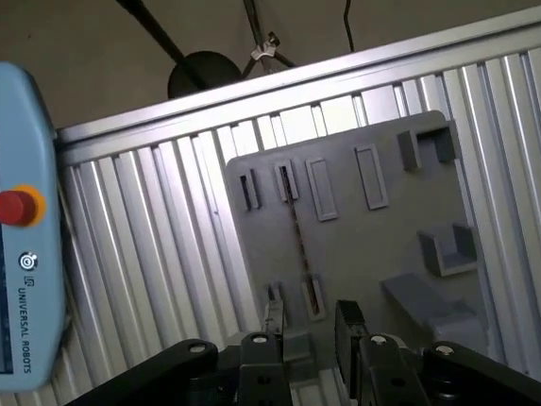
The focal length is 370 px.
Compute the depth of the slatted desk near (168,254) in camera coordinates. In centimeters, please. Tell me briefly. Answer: Measured from the camera, the slatted desk near (168,254) is 36.5cm away.
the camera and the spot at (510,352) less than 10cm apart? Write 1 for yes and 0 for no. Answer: 0
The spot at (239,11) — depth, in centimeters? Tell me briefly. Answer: From where the picture was taken, the spot at (239,11) is about 111.5cm away.
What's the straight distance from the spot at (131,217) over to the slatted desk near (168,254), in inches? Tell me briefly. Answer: The distance of the spot at (131,217) from the slatted desk near (168,254) is about 2.0in.
